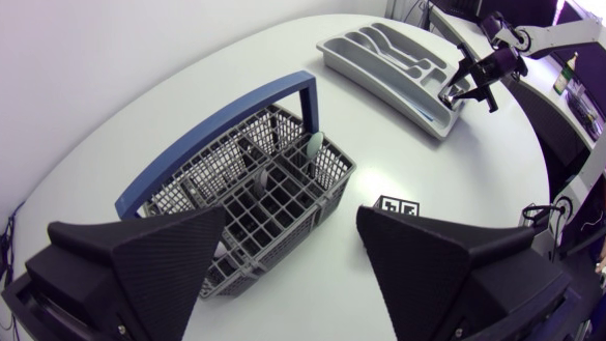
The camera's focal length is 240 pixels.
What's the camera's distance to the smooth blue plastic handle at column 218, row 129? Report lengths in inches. 6.2in.
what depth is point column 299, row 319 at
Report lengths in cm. 27.4cm, roughly.
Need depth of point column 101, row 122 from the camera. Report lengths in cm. It's 45.5cm away.
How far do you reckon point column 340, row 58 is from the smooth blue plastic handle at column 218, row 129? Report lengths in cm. Close to 40.8cm.
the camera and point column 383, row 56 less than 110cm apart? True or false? True
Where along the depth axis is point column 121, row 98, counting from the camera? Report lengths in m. 0.470m from the camera.
